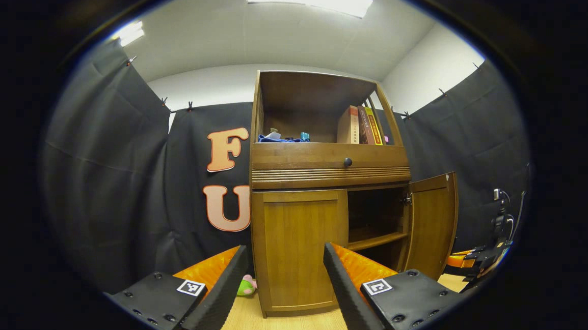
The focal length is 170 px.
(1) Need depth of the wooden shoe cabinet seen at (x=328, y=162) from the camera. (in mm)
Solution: The wooden shoe cabinet seen at (x=328, y=162) sits about 463 millimetres away.
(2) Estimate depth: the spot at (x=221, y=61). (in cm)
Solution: That's 179.4 centimetres.
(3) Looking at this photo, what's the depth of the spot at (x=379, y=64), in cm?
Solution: Estimated at 180.9 centimetres.
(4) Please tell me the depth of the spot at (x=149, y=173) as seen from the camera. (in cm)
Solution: Roughly 64.0 centimetres.
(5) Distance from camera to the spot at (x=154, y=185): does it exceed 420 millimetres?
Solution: yes
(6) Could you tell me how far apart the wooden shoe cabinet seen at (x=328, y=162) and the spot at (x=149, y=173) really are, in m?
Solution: They're about 0.921 metres apart.
